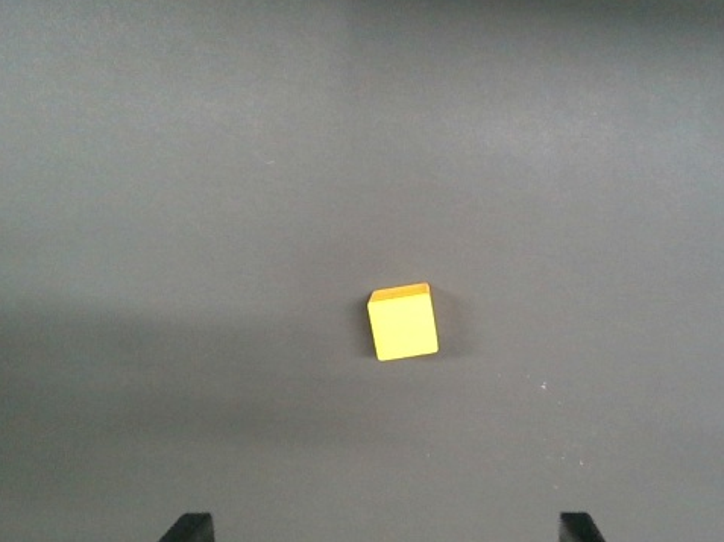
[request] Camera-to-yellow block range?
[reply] Somewhere near 0.47 m.
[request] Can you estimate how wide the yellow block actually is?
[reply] About 0.05 m across.
